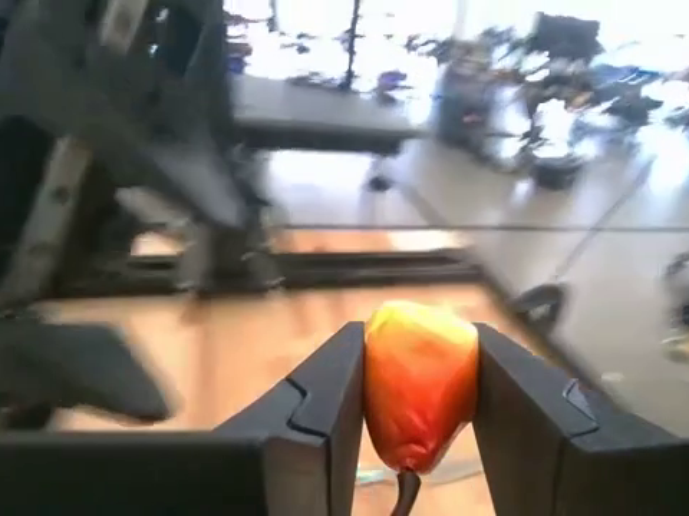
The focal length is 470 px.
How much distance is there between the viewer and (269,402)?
6.8 centimetres

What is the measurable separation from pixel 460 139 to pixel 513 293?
192.64 inches

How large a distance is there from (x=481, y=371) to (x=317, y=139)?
2.883ft

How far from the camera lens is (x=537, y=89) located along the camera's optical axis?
4801 millimetres

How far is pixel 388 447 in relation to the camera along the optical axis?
3.49 inches

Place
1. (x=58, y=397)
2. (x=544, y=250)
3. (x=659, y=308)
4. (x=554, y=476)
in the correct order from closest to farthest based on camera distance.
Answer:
(x=554, y=476), (x=58, y=397), (x=659, y=308), (x=544, y=250)

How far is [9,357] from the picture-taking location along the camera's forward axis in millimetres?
141

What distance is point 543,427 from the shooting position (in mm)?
62

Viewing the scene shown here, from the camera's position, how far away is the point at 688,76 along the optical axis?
4123mm

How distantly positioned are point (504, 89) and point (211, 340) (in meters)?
5.13

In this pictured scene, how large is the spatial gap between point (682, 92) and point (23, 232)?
18.246ft

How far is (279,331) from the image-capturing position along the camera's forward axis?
551 mm

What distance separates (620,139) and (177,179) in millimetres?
5615

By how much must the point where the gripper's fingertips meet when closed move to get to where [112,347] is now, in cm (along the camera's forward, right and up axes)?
(5.0, -9.5, -1.0)

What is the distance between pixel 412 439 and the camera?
0.283 feet

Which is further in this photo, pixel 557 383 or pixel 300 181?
pixel 300 181

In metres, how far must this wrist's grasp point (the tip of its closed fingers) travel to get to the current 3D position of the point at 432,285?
0.58

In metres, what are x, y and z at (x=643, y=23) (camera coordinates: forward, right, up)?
(4.220, 2.866, 2.248)

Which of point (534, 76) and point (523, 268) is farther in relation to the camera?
point (534, 76)

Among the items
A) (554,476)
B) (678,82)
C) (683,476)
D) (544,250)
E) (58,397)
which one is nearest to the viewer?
(683,476)

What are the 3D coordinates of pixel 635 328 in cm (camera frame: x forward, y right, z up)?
(224.3, 147.8, -36.1)

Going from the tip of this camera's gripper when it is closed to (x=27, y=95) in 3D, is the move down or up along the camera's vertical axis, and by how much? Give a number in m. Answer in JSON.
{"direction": "up", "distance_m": 0.063}

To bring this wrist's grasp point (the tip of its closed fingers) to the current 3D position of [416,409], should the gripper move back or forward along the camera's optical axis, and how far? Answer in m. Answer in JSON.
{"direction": "back", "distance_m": 0.020}

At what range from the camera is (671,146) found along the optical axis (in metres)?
4.55

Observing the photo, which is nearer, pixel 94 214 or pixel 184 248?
pixel 94 214

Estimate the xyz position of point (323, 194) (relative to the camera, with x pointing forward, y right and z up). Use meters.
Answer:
(3.486, -0.146, 0.473)

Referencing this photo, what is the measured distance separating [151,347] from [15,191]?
0.38 meters
